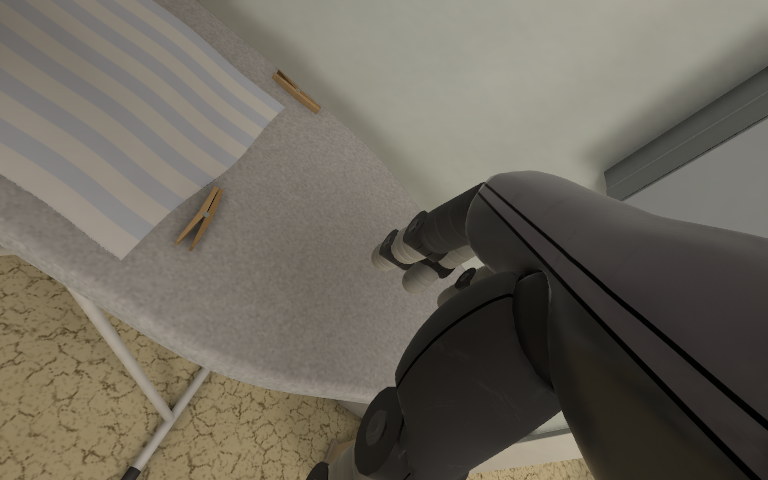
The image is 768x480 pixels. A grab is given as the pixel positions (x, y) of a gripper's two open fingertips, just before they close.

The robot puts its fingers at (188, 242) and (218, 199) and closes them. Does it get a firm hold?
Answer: No

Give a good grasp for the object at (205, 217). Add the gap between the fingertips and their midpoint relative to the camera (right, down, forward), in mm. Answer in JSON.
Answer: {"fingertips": [[184, 209], [221, 228]], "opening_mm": 35, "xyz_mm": [-166, -19, 378]}

